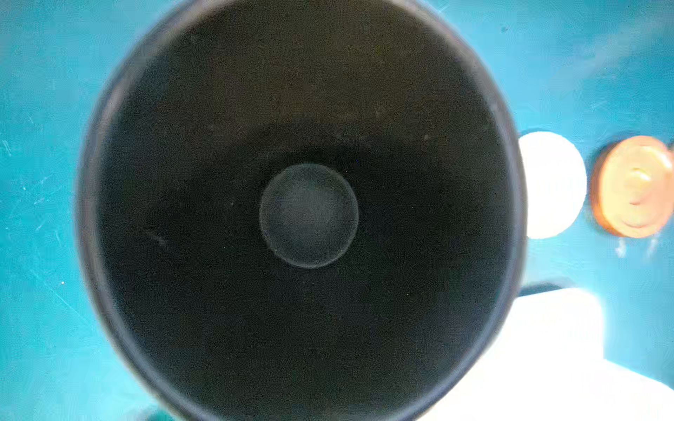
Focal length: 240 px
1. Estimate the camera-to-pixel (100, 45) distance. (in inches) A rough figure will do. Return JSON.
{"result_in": 8}
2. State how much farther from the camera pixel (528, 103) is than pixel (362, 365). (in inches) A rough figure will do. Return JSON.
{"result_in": 7}
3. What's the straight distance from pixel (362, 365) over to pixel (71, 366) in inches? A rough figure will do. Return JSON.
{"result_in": 11}
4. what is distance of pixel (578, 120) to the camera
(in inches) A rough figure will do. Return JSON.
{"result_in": 10}
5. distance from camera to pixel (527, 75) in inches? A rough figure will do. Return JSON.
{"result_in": 10}
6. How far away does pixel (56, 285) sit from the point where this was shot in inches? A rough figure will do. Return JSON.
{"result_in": 8}
